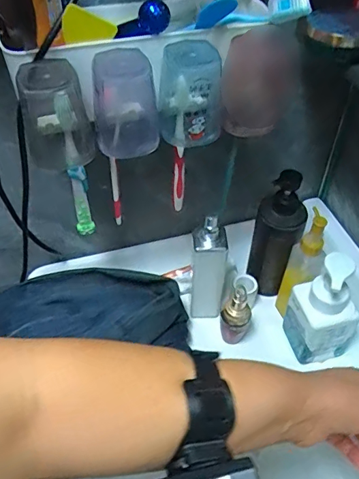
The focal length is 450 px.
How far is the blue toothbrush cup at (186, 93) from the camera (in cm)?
42.6
